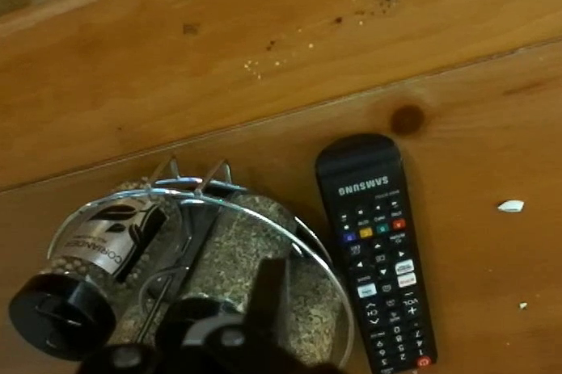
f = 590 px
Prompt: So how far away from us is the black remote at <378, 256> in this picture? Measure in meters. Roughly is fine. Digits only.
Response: 0.32

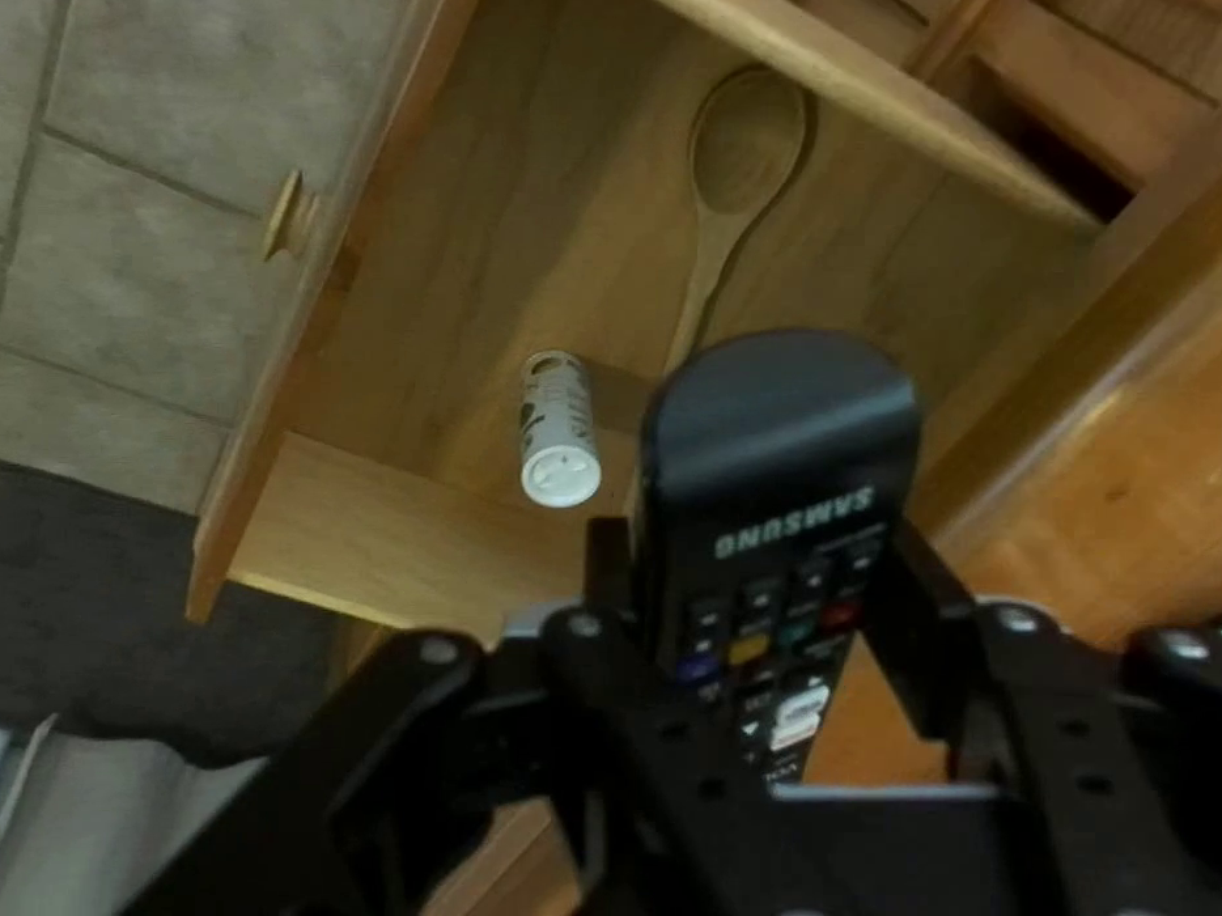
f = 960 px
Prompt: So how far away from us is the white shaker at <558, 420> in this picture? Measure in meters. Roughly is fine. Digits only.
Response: 0.50

